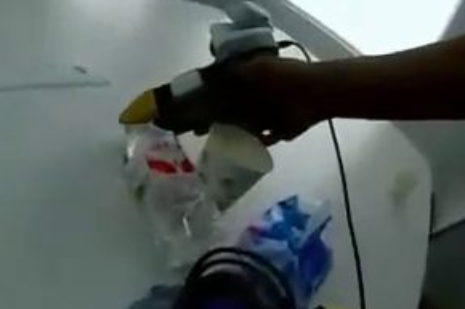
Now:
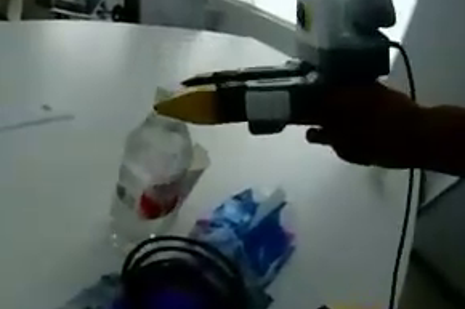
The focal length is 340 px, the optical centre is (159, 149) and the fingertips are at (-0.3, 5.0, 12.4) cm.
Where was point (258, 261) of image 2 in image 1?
[306, 279]
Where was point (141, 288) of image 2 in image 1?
[194, 306]
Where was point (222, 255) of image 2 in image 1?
[276, 271]
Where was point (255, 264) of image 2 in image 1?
[305, 283]
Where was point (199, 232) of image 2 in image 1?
[249, 242]
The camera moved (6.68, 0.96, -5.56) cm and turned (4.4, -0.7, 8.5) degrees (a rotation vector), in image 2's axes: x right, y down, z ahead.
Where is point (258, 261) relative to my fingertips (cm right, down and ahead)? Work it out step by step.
Match in image 1: (306, 279)
Lens distortion: too large to triangulate
Depth by eye ~ 35.5 cm
Right of the camera ~ 11.2 cm
Down from the camera ~ 12.6 cm
From the fingertips = (right, down, depth) - fingertips = (11.2, 12.6, 35.5) - (-0.3, 5.0, 12.4) = (11.5, 7.6, 23.1) cm
Between the fingers? no
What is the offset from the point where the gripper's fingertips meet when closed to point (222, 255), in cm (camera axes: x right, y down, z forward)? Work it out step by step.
Match in image 1: (276, 271)
Lens distortion: too large to triangulate
Depth by eye ~ 33.8 cm
Right of the camera ~ 6.5 cm
Down from the camera ~ 11.0 cm
From the fingertips = (right, down, depth) - fingertips = (6.5, 11.0, 33.8) - (-0.3, 5.0, 12.4) = (6.8, 6.0, 21.4) cm
Between the fingers? no
